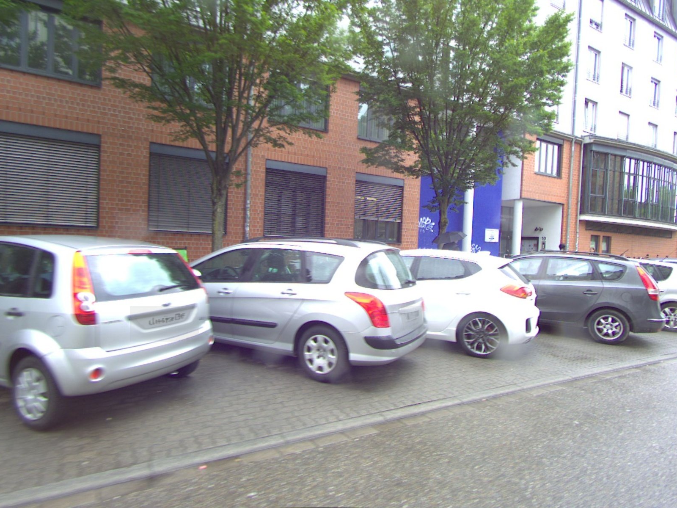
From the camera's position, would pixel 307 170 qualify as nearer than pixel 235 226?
No

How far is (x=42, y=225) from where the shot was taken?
10.7m

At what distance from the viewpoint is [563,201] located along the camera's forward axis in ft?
76.2

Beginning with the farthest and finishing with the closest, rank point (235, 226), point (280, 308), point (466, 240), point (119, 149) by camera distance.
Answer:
point (466, 240) > point (235, 226) > point (119, 149) > point (280, 308)

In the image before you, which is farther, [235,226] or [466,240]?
[466,240]

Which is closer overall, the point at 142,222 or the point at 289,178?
the point at 142,222

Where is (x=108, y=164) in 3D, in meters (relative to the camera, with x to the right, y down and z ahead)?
(-6.41, -2.40, 11.44)

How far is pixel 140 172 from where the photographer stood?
1189 centimetres

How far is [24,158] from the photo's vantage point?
10524 millimetres

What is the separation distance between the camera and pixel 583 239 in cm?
2438

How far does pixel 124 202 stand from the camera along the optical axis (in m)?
11.7

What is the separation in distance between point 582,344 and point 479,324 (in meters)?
2.63

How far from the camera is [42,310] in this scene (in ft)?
10.3

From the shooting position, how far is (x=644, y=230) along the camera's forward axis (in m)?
28.2

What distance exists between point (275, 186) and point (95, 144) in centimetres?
559

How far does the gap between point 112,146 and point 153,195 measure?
5.39 feet

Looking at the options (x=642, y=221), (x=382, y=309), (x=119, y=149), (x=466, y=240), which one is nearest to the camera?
(x=382, y=309)

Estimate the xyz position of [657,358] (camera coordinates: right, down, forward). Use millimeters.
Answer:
(4898, 1542, 6557)

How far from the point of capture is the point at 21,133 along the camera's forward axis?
1045 cm

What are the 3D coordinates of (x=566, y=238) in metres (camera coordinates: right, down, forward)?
(12.56, -0.80, 23.43)

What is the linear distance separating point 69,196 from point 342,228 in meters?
8.74

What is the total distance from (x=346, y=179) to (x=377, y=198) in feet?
5.59

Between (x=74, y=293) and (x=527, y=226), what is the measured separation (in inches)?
995
